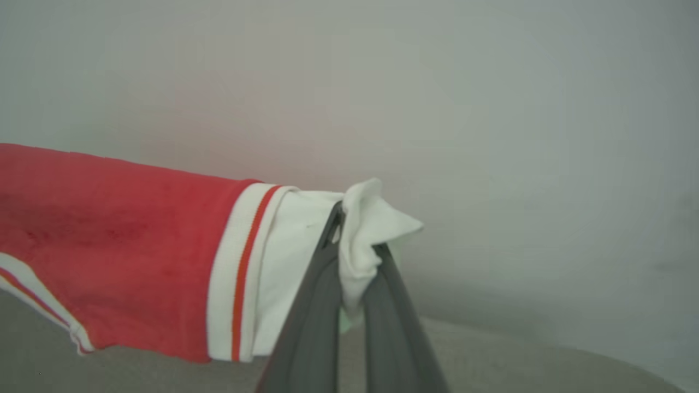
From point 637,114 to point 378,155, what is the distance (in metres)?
0.245

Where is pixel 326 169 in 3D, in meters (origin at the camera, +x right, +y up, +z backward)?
(-0.026, 0.031, -0.328)

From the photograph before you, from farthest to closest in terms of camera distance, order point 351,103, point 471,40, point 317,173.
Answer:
1. point 317,173
2. point 351,103
3. point 471,40

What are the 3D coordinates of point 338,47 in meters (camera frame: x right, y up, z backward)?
(-0.008, 0.137, -0.246)

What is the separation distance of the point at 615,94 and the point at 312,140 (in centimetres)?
29.4

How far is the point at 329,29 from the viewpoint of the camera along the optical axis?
0.782 feet

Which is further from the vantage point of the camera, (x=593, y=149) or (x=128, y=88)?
(x=128, y=88)

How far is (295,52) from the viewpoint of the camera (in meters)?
0.255

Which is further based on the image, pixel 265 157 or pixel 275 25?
pixel 265 157

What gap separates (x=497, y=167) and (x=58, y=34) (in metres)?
0.527

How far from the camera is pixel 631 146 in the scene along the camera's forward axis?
0.246 meters

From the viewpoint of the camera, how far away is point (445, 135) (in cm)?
27.7

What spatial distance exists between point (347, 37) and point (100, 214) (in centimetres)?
23.0

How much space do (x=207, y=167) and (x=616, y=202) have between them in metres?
0.501

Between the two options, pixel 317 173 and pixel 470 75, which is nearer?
pixel 470 75

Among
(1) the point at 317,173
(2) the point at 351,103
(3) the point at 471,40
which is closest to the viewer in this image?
(3) the point at 471,40

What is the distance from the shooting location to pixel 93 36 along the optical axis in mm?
282

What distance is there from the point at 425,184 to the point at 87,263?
0.302 metres

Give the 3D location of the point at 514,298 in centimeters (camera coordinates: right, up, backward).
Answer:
(25.3, -15.8, -39.6)

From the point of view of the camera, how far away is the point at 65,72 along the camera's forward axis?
316 mm

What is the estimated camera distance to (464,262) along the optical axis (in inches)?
14.98

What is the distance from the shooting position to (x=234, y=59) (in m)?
0.270

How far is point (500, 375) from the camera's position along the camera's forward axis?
0.745 feet
